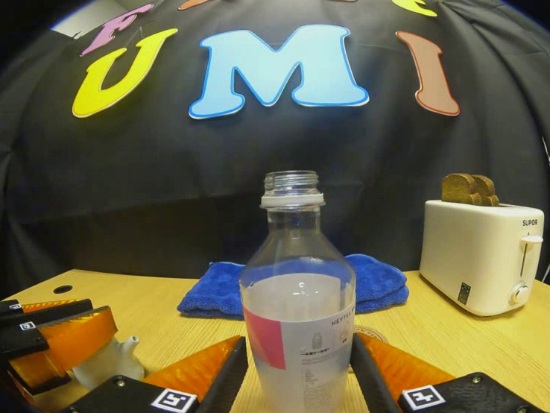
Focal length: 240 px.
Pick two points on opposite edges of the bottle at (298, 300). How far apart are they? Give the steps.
Actual size ≈ 5.4 cm
Edges: (241, 300), (355, 300)
Apparent size = 355 - 241 = 114 px
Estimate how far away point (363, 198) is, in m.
0.426
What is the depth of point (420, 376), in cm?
7.9
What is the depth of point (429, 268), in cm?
36.9
